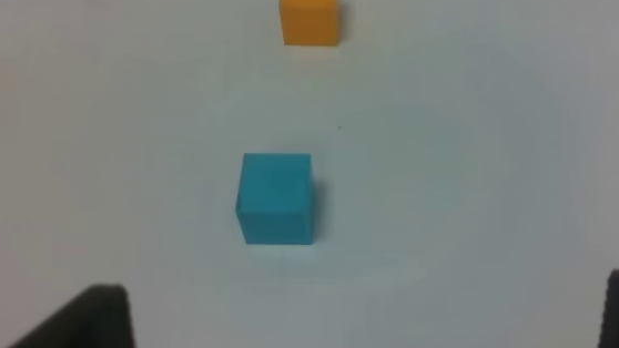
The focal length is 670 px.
The side of the gripper that the orange cube at (311,8) is on is the left.
The orange cube at (311,8) appears at a camera distance of 19 inches.
Ignoring sideways offset, the teal-blue cube at (275,197) is ahead of the fingertips along the approach axis by 9 inches.
